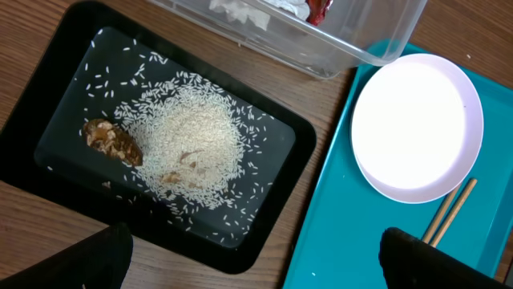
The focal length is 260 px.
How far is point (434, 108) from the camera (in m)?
0.342
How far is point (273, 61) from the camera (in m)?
0.306
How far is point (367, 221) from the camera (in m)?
0.342
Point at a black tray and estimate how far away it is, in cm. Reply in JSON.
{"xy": [42, 143], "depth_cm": 26.9}
